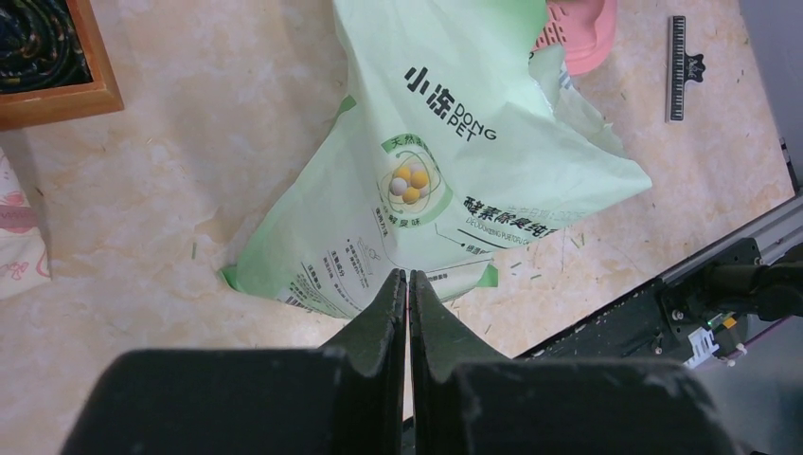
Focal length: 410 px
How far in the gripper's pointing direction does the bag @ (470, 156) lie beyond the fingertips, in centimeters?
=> 10cm
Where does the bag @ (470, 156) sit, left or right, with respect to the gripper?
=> right
